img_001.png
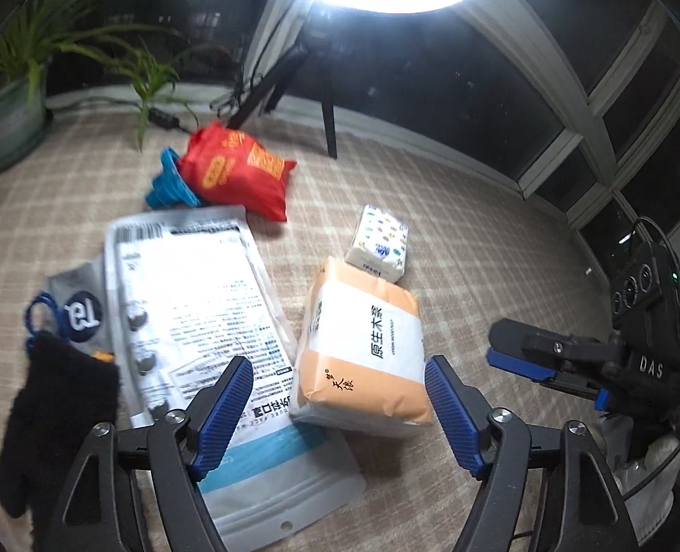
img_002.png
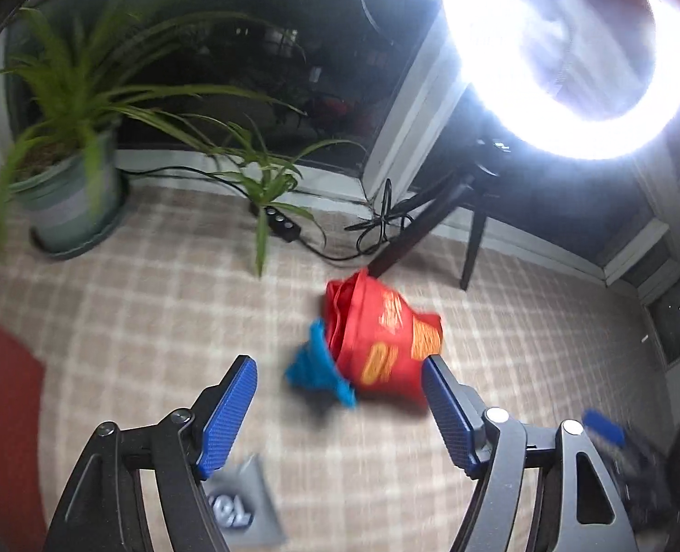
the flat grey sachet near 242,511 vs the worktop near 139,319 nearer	flat grey sachet
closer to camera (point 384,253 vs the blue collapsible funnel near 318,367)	blue collapsible funnel near 318,367
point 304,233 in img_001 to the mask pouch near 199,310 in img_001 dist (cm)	13.2
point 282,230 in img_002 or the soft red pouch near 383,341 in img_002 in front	soft red pouch near 383,341 in img_002
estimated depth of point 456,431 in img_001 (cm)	7.7
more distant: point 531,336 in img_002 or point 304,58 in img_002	point 531,336 in img_002
